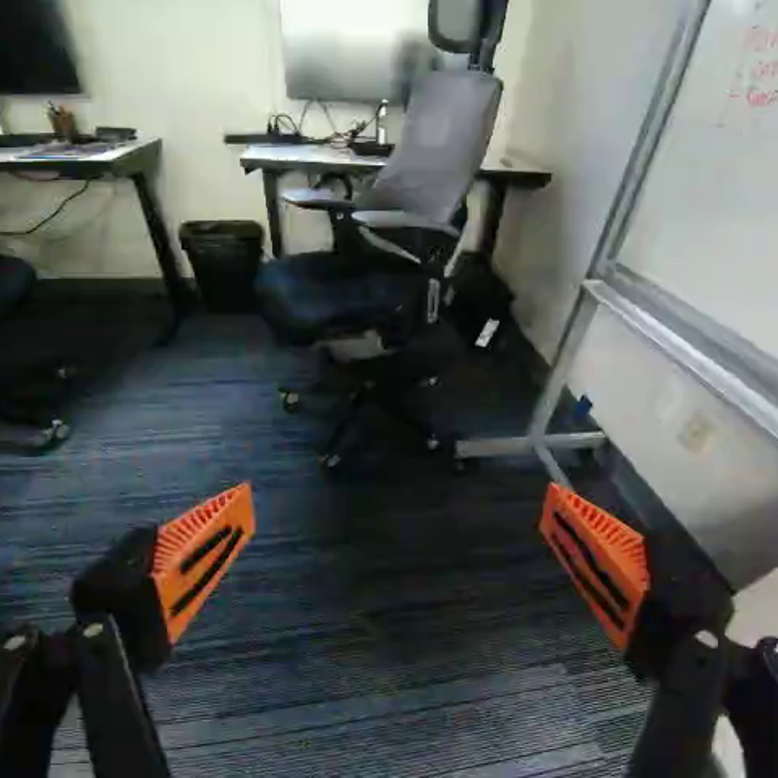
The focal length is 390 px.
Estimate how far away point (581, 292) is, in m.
0.992
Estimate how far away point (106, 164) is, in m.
1.322
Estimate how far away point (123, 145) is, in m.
1.597
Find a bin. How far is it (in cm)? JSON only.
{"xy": [224, 261], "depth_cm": 196.2}
